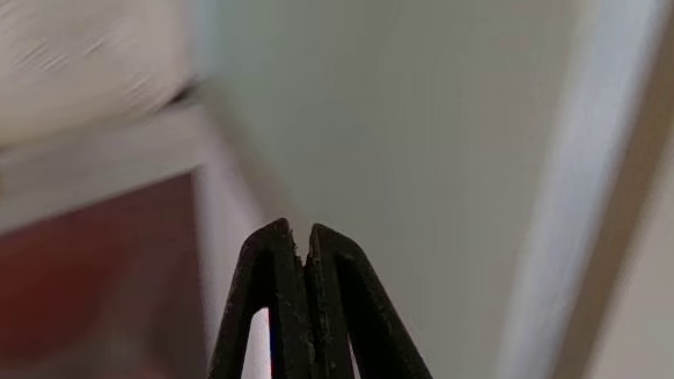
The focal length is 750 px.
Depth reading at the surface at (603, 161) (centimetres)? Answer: 24.1 cm
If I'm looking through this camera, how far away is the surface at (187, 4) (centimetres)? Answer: 78.7 cm
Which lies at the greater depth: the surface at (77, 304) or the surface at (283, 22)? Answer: The surface at (77, 304)
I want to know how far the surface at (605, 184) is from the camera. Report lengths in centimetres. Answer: 24.4 cm
